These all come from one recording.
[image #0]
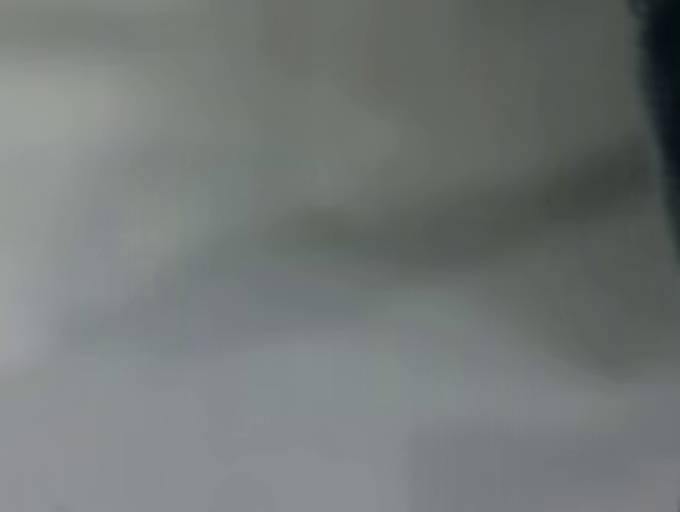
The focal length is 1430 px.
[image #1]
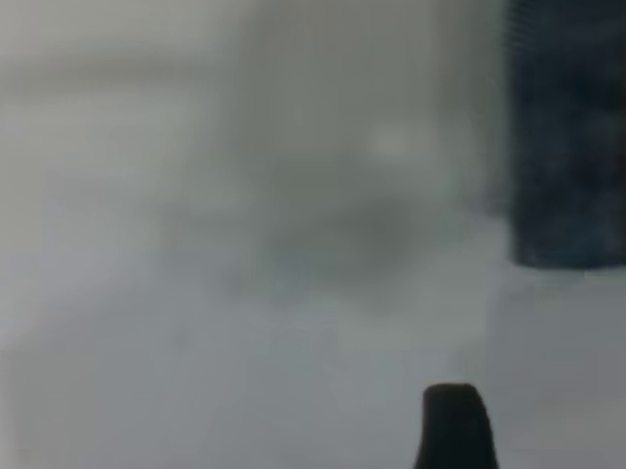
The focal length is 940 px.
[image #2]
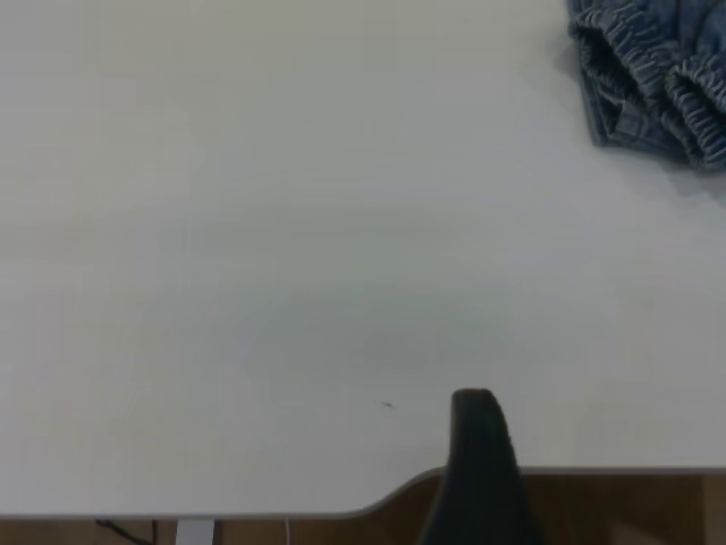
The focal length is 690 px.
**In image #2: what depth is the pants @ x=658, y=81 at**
49.2 cm

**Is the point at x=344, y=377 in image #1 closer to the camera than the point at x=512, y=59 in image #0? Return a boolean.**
false

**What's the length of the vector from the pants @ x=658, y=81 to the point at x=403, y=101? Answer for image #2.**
17.9 cm

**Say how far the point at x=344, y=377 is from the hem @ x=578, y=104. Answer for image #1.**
6.1 cm

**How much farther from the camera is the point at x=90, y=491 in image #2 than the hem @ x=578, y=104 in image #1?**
24.0 cm

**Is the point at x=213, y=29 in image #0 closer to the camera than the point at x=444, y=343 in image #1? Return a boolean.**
true

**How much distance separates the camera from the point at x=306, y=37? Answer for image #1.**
14.7 cm

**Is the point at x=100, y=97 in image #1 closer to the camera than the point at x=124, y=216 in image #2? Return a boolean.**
true

